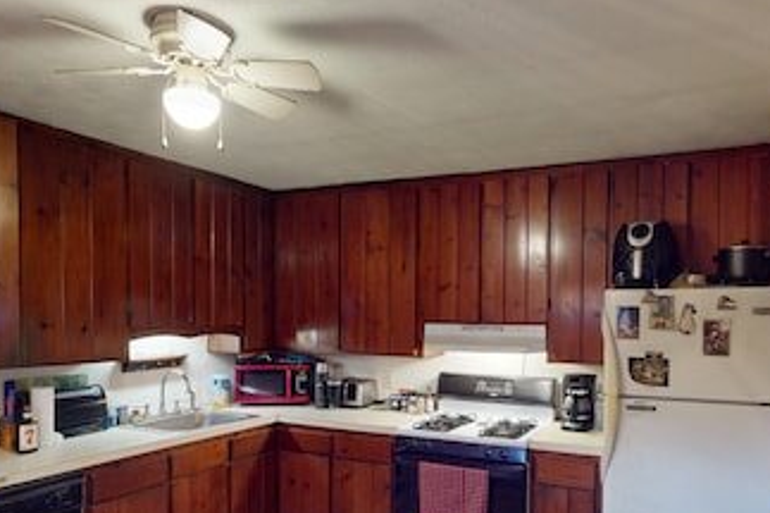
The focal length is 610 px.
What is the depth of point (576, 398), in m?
3.25
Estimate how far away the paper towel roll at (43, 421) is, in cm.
284.3
